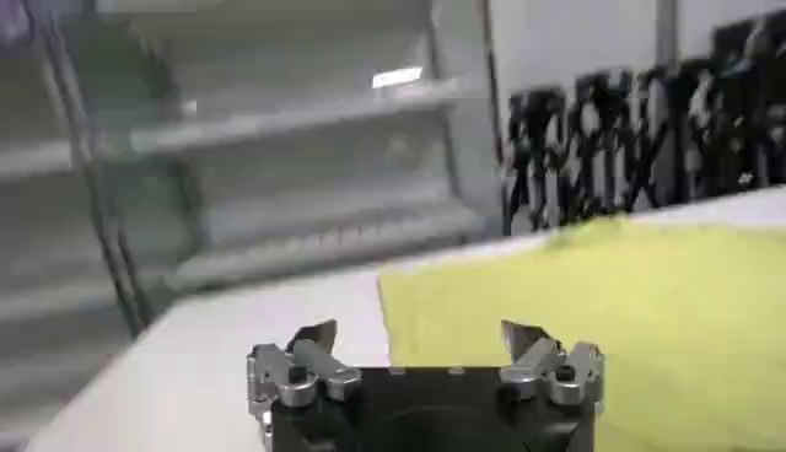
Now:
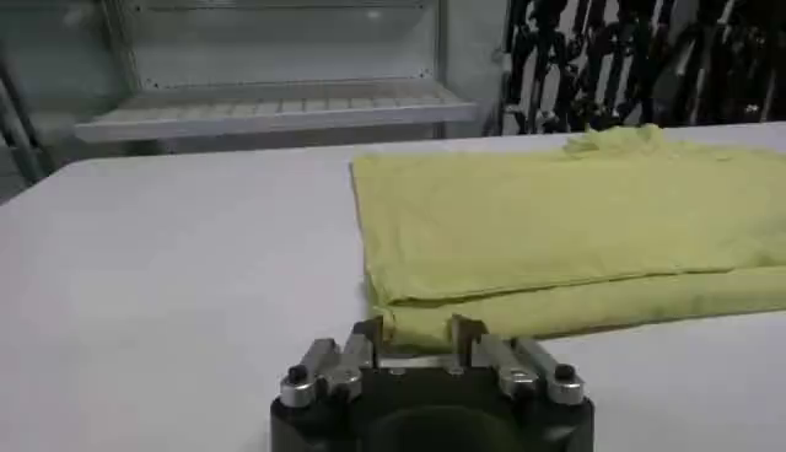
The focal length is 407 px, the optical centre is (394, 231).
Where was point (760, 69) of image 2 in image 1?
[745, 144]
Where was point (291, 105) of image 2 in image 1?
[330, 237]
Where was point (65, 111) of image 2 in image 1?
[157, 264]
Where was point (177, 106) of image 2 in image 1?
[239, 248]
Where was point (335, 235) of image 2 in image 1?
[368, 330]
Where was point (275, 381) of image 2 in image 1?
hidden
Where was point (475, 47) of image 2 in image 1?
[477, 167]
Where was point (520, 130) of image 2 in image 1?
[533, 228]
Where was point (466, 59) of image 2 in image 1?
[472, 177]
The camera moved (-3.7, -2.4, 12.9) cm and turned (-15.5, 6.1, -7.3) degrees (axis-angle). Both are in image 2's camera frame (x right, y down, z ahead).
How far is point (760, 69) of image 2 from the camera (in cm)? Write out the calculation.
In image 1: (745, 144)
Lens distortion: small
Corrected for the turn = (745, 144) rotated by (15.5, -6.1, 7.3) degrees = (714, 77)
Disparity in x = 714 - 760 = -46 px
Pixels from centre = 714 - 394 = 320 px
Depth = (focal length * move right - pixels from centre * move ahead) / disparity = (407 * (-3.7) - 320 * 12.9) / (-46) = (-1505.9 - 4128) / (-46) = -5633.9 / (-46) = 122.5 cm
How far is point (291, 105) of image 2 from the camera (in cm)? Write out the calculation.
In image 1: (330, 237)
Lens distortion: small
Corrected for the turn = (330, 237) rotated by (15.5, -6.1, 7.3) degrees = (288, 112)
Disparity in y = 112 - 105 = 7 px, too small to triangulate
Estimated depth ≈ 101.8 cm
